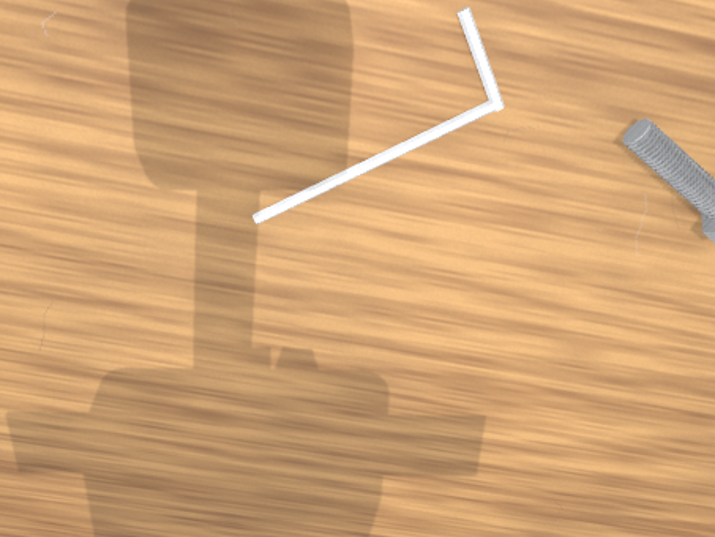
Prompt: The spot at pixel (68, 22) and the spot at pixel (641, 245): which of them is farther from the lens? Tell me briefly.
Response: The spot at pixel (641, 245) sits farther back.

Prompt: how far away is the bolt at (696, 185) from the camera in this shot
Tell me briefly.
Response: 184 mm, roughly.

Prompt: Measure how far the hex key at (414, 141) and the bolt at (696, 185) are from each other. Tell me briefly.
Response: Estimated: 71 mm.

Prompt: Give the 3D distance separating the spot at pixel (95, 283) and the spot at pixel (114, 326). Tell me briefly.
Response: I get 14 mm.

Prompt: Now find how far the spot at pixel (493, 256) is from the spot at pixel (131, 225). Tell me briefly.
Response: The distance is about 100 mm.

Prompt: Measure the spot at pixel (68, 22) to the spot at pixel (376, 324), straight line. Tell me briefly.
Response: About 113 mm, straight-line.

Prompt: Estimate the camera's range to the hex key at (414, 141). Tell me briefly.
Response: 181 mm, roughly.

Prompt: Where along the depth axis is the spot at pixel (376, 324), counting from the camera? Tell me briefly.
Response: Close to 205 mm.

